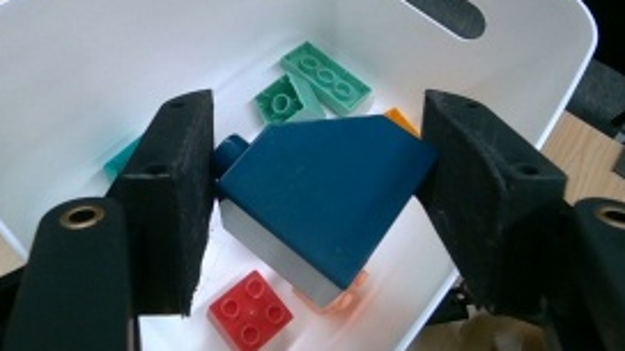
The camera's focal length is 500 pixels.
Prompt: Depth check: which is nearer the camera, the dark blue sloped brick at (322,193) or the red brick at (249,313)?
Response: dark blue sloped brick

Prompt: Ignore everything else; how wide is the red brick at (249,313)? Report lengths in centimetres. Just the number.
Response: 3

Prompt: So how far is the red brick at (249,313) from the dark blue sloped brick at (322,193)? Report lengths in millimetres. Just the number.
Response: 187

